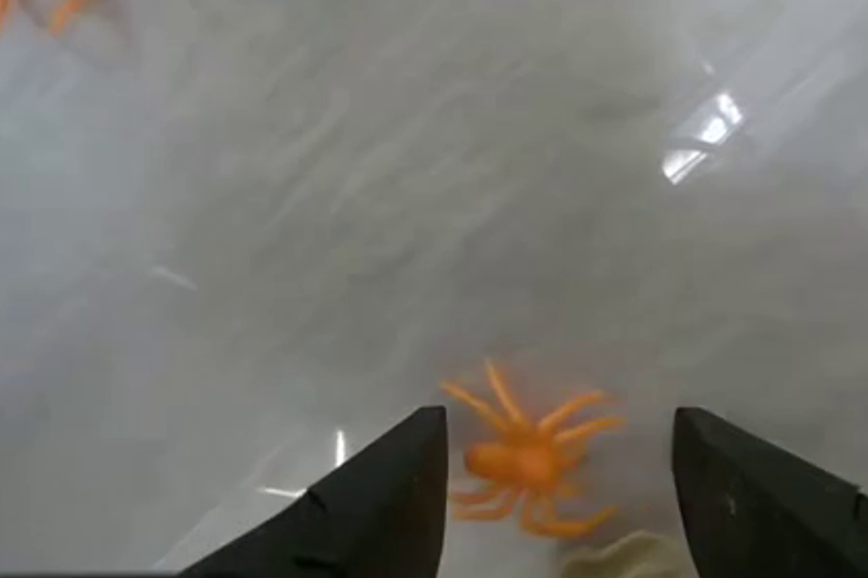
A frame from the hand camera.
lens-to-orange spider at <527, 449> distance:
114 mm
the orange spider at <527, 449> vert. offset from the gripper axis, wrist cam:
4 mm down
